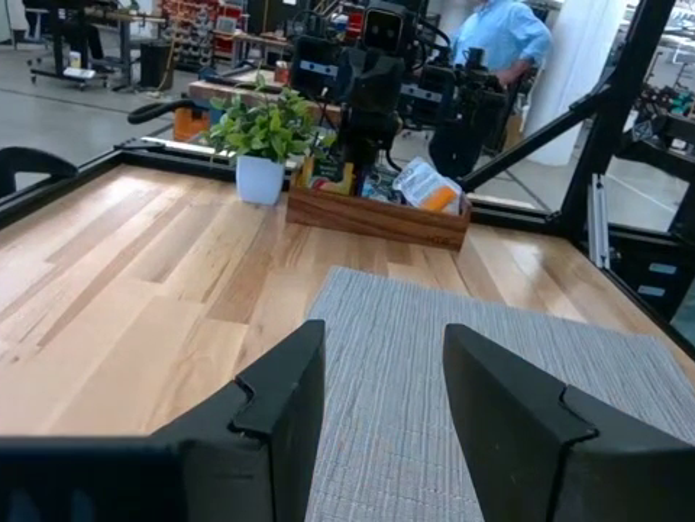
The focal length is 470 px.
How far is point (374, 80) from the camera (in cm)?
51.3
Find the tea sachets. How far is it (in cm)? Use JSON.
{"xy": [424, 183], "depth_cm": 65.2}
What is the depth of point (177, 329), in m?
0.383
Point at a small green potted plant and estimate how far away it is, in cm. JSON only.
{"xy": [262, 134], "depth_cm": 60.3}
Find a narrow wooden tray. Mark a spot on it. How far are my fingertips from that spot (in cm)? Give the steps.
Where the fingertips would meet: pixel (395, 346), depth ≈ 11.0 cm
Narrow wooden tray: pixel (378, 221), depth ≈ 62.6 cm
Forward = object depth - fingertip depth = 62.6 - 11.0 = 51.6 cm
Right of the fingertips ≈ 2.5 cm
Down from the fingertips ≈ -7.7 cm
Straight-line distance = √(forward² + right² + down²) = √(51.6² + 2.5² + (-7.7)²) = 52.2 cm
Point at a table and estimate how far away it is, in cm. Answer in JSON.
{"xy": [190, 276], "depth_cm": 46.3}
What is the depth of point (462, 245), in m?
0.637
